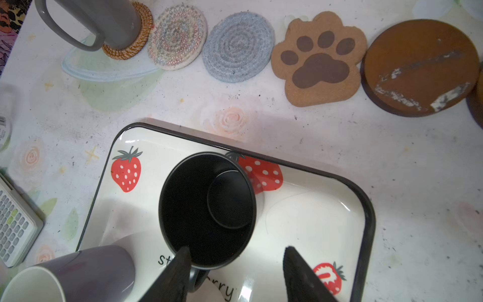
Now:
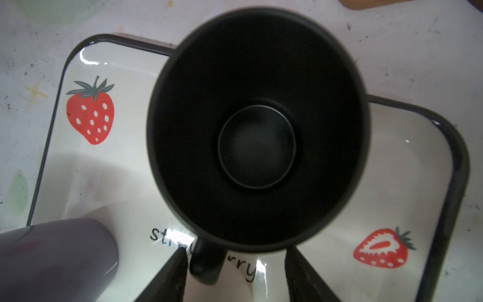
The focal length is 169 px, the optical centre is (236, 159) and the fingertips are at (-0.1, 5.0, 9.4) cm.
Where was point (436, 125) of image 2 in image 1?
[351, 189]
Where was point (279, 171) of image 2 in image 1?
[247, 217]
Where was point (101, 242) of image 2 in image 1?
[124, 264]
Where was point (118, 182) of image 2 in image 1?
[138, 219]
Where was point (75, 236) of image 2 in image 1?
[108, 259]
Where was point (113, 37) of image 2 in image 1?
[144, 124]
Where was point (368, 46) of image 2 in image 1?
[309, 130]
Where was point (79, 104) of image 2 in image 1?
[119, 164]
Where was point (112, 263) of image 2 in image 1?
[130, 282]
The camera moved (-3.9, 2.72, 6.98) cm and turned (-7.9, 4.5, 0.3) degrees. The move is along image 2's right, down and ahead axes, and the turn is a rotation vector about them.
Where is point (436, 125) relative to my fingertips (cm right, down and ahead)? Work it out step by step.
In image 1: (351, 189)
Lens distortion: small
With the camera's turn undone = (351, 189) rotated by (7.9, -4.5, -0.3) degrees = (331, 164)
Disparity in x = 331 - 436 = -105 px
Pixels from centre = 331 - 236 = 95 px
Depth = (focal length * move right - pixels from centre * move ahead) / disparity = (169 * (-3.9) - 95 * 6.98) / (-105) = (-659.1 - 663.1) / (-105) = -1322.2 / (-105) = 12.6 cm
Right of the camera = (x - centre x) * depth / focal length = (436 - 236) * 12.6 / 169 = 14.9 cm
Down from the camera = (y - centre y) * depth / focal length = (125 - 159) * 12.6 / 169 = -2.5 cm
Offset = (right, down, depth) - fingertips = (14.9, -2.5, 12.6) - (-0.1, 5.0, 9.4) = (15.0, -7.5, 3.2) cm
Between the fingers? no
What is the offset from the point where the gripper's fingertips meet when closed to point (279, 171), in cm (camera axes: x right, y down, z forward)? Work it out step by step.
In image 1: (247, 217)
Lens distortion: small
With the camera's turn undone = (247, 217) rotated by (7.9, -4.5, -0.3) degrees = (234, 192)
Disparity in x = 234 - 279 = -45 px
Pixels from centre = 234 - 236 = -2 px
Depth = (focal length * move right - pixels from centre * move ahead) / disparity = (169 * (-3.9) - (-2) * 6.98) / (-45) = (-659.1 - (-13.96)) / (-45) = -645.14 / (-45) = 14.3 cm
Right of the camera = (x - centre x) * depth / focal length = (279 - 236) * 14.3 / 169 = 3.6 cm
Down from the camera = (y - centre y) * depth / focal length = (171 - 159) * 14.3 / 169 = 1.0 cm
Offset = (right, down, depth) - fingertips = (3.6, 1.0, 14.3) - (-0.1, 5.0, 9.4) = (3.7, -4.0, 4.9) cm
Between the fingers? no
